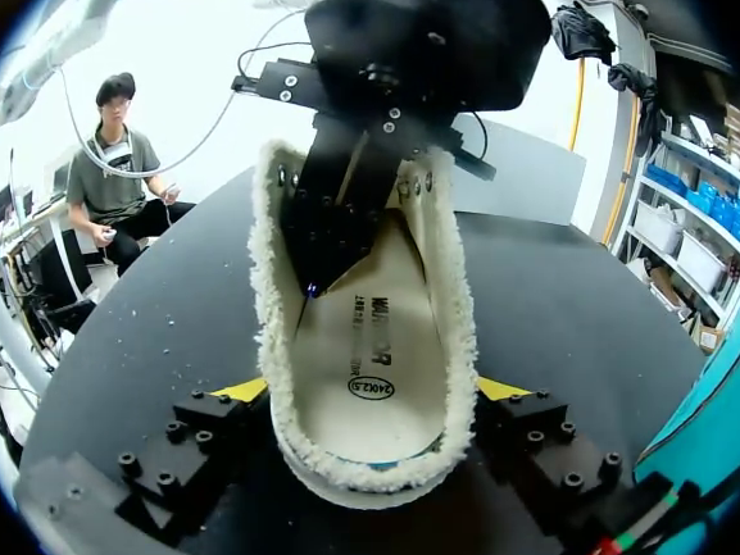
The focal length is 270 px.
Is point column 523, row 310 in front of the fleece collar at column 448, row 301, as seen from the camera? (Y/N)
N
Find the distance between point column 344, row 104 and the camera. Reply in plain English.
It's 0.096 m away.
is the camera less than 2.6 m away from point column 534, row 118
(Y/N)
Y
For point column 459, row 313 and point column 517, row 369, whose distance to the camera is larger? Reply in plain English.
My answer is point column 517, row 369.
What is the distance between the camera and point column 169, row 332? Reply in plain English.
Somewhere near 0.135 m.
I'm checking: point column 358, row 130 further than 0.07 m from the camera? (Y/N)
Y
